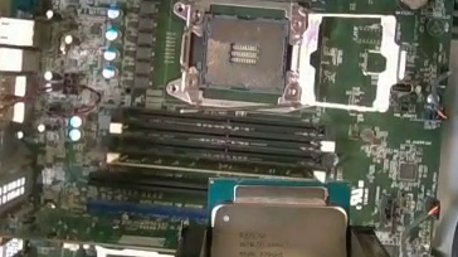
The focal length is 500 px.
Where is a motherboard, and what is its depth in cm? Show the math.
Location: (206, 48)
Edges: (23, 96), (439, 126)
Span in pixels = √((439 − 23)² + (126 − 96)²) = 417 px
Physical span ≈ 28.9 cm
Depth = focal length × physical span / span in pixels = 500 × 28.9 / 417 = 34.7 cm
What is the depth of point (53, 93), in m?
0.35
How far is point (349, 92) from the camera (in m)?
0.35
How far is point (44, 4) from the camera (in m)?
0.35
